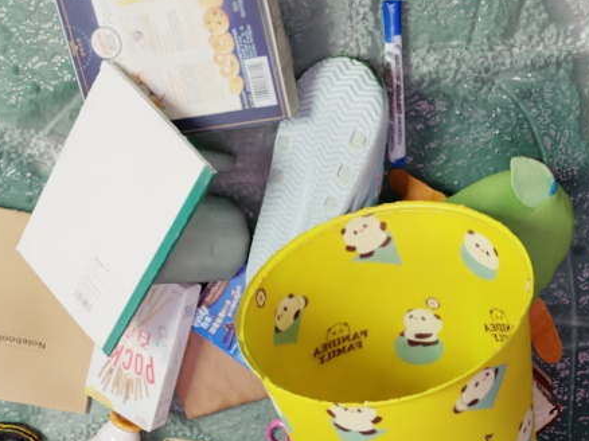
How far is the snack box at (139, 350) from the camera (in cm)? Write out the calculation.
Edges: (180, 285), (142, 430)
Physical span ≈ 14.3 cm
Span in the image = √((180 - 142)² + (430 - 285)²) = 150 px
Focal length ≈ 1230 px
Depth = focal length · physical span / span in the image = 1230 · 14.3 / 150 = 117.3 cm
